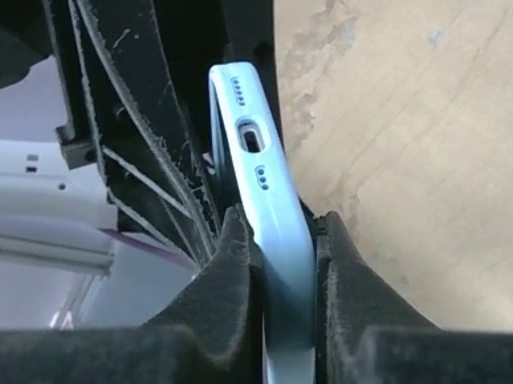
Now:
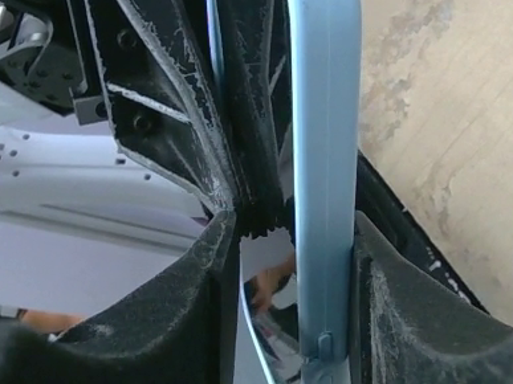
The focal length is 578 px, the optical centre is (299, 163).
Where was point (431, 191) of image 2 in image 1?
[340, 199]
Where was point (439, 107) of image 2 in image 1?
[344, 121]
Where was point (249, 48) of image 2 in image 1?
moved
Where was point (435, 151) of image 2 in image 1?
[342, 162]
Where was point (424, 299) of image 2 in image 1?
on the gripper
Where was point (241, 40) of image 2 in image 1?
moved
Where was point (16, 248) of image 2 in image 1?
out of view
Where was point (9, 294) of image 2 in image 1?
out of view
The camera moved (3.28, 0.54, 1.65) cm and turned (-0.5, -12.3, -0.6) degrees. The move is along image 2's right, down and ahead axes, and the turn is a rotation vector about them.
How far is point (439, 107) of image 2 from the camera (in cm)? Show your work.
Same point in image 1: (344, 121)
Lens distortion: small
With the camera's turn undone = (344, 121) rotated by (0.5, 12.3, 0.6) degrees = (474, 115)
Disparity in x = 474 - 439 = 35 px
Pixels from centre = 474 - 299 = 175 px
Depth = (focal length × move right - pixels from centre × move ahead) / disparity = (578 × 3.28 - 175 × 1.65) / 35 = (1895.84 - 288.75) / 35 = 1607.09 / 35 = 45.9 cm
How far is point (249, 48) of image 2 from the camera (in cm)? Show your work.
Same point in image 1: it moved, so can't triangulate
Depth by eye ≈ 16.3 cm
